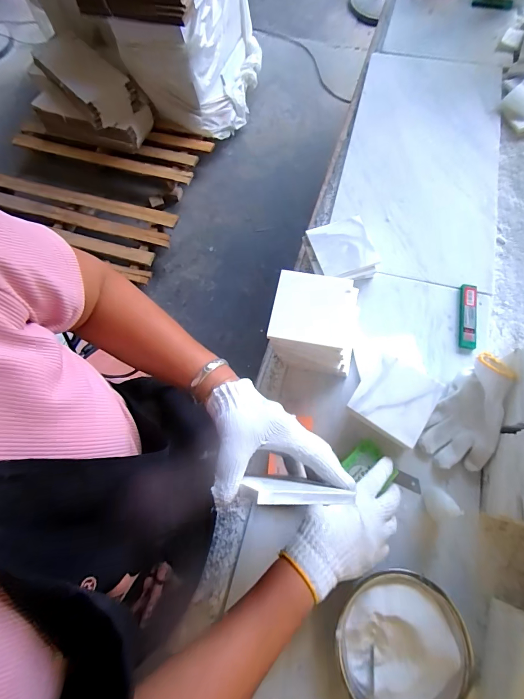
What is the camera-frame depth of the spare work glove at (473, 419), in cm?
46.9
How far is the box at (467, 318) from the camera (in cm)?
55.9
